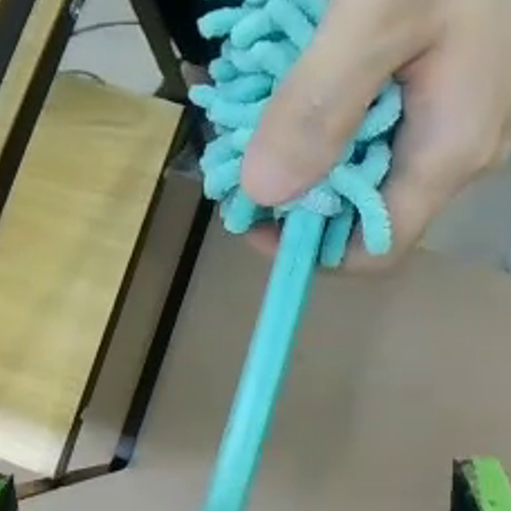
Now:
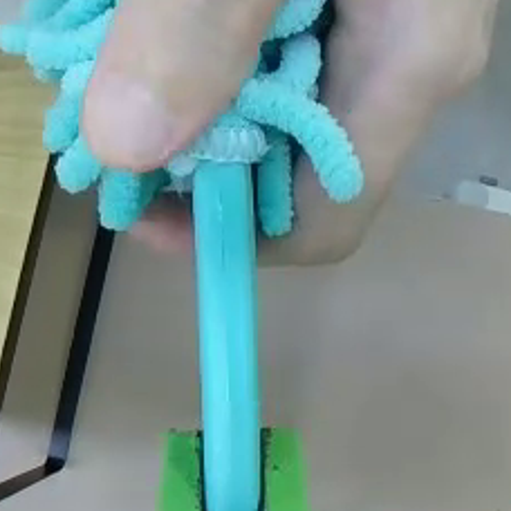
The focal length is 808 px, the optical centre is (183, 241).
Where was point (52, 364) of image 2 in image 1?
[127, 376]
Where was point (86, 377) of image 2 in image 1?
[155, 391]
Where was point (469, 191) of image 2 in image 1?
out of view
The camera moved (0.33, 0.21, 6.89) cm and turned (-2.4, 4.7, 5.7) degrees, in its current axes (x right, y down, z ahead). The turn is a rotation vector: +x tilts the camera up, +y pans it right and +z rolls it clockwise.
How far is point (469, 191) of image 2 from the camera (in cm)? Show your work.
Match in image 1: out of view, so can't triangulate
Depth ≈ 131.0 cm
